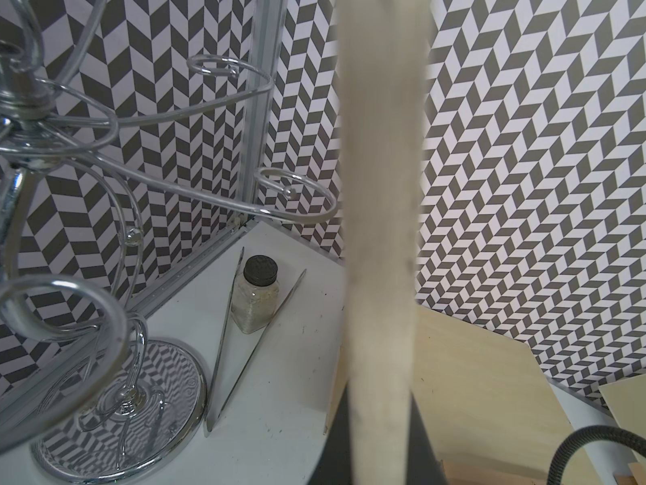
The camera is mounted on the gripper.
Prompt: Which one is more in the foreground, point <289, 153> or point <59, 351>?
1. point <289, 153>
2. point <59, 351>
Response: 2

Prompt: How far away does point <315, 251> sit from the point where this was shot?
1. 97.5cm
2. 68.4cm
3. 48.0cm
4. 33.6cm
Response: 2

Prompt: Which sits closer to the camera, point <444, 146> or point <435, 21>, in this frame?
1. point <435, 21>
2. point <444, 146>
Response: 1

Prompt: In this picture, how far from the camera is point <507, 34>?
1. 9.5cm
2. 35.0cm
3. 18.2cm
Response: 2

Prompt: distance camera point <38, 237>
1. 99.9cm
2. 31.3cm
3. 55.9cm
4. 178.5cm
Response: 2

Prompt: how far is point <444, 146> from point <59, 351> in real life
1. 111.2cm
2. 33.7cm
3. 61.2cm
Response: 3

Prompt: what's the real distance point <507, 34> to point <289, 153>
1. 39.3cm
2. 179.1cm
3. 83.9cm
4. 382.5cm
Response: 1

